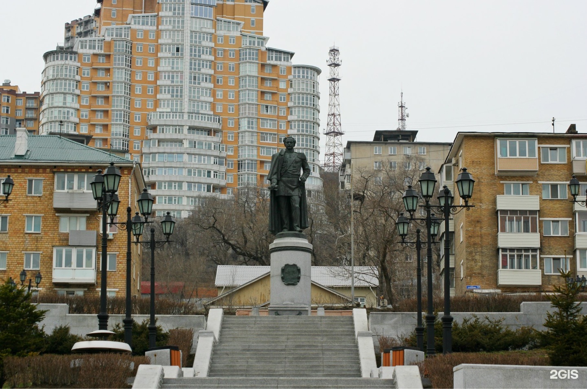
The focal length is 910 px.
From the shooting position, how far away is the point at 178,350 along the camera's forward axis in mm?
24312

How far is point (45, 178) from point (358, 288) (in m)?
22.3

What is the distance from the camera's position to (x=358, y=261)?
7106 centimetres

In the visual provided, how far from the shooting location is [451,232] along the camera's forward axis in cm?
6562

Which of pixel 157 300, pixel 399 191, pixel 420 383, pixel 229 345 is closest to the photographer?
pixel 420 383

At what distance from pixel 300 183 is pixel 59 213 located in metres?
27.6

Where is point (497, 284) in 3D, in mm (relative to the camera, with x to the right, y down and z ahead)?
(12970, 5716, 57656)

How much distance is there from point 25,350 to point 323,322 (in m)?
9.87

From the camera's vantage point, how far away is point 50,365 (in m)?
20.5

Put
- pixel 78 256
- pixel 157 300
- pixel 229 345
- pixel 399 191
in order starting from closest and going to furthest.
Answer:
1. pixel 229 345
2. pixel 157 300
3. pixel 78 256
4. pixel 399 191

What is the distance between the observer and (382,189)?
2665 inches

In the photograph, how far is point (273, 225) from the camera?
32.9 meters

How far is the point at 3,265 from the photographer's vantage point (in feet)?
183

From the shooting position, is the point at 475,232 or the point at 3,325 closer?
the point at 3,325

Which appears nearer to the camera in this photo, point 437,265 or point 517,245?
point 517,245

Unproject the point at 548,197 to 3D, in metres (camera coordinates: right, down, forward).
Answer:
(16.59, 0.21, 59.22)

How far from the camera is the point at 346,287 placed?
63125 mm

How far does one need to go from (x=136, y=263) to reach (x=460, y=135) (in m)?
23.4

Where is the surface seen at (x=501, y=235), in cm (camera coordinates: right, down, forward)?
(1331, 261, 5822)

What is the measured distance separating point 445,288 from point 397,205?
39.7 metres

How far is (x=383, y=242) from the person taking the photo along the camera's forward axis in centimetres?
5172

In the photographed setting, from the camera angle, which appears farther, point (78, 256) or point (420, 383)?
point (78, 256)

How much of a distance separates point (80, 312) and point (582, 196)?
132 feet
